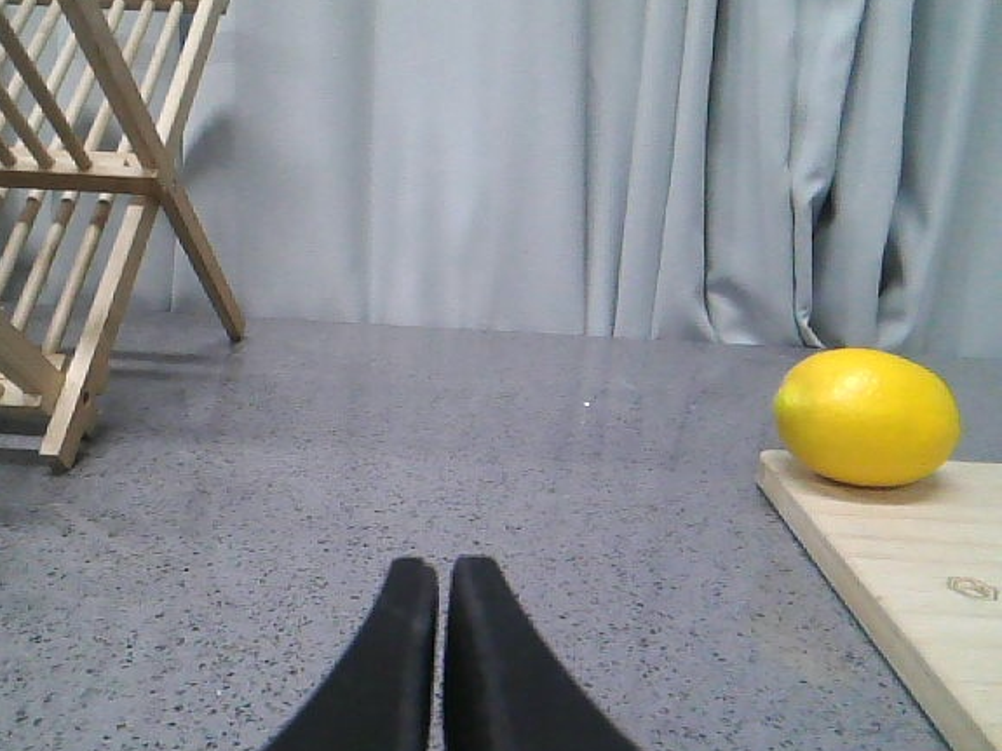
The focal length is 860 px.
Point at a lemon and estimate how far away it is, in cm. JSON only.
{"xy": [868, 417], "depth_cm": 37.8}
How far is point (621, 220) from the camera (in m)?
0.74
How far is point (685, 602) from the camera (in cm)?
33.9
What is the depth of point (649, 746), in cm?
25.8
